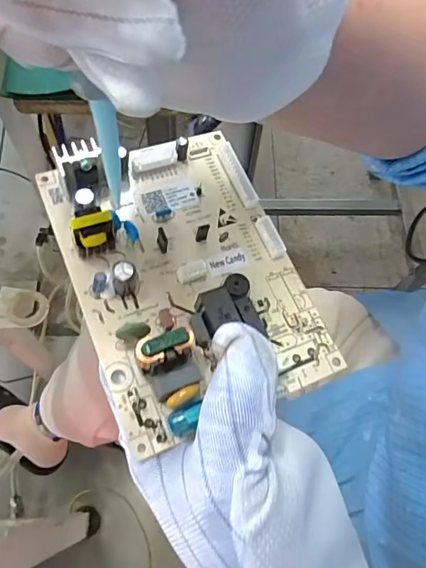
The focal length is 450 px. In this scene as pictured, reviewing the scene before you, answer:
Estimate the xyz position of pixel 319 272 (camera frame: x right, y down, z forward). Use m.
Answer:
(0.269, -0.030, 1.152)

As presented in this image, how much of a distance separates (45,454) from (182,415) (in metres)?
0.652

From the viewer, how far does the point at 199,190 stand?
22.9 cm

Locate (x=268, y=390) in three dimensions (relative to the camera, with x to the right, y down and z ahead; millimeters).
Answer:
(20, 39, 166)

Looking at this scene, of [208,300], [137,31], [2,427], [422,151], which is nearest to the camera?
[137,31]

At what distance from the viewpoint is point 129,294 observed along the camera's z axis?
20.2 centimetres

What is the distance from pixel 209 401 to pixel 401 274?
43.35 inches

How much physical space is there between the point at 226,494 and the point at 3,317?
0.400 metres

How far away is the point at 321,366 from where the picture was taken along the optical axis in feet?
0.669

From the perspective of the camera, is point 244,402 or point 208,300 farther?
point 208,300

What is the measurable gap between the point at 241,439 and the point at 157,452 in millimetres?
41

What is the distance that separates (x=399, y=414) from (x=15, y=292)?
40.7 centimetres

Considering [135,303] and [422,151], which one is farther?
[422,151]

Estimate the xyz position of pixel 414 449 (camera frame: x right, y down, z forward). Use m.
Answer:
(0.096, 0.079, 0.219)

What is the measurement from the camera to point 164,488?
0.562 feet

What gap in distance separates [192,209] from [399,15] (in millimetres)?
143

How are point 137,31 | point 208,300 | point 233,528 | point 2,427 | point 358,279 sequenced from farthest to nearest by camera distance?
1. point 358,279
2. point 2,427
3. point 208,300
4. point 233,528
5. point 137,31

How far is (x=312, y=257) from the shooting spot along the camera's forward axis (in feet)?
3.837

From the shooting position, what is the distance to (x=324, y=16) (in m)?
0.135

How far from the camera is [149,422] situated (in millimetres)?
182

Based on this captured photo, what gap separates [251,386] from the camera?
165 millimetres

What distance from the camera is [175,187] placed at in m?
0.228

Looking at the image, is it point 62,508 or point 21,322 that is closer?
point 21,322
